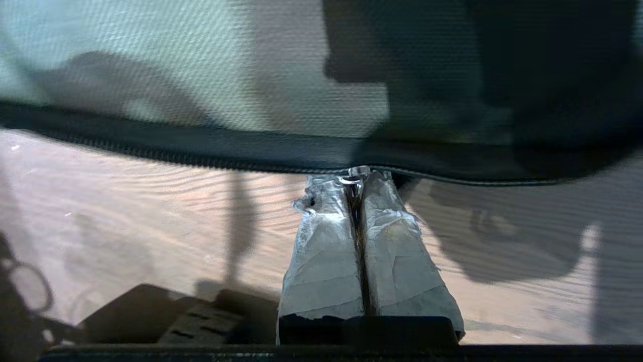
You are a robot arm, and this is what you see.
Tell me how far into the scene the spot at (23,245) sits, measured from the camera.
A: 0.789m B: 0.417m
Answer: B
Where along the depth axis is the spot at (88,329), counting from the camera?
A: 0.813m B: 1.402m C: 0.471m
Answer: C
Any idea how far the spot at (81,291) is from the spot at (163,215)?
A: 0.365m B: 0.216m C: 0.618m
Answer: B
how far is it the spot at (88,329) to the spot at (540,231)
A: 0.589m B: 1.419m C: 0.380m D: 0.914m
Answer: A
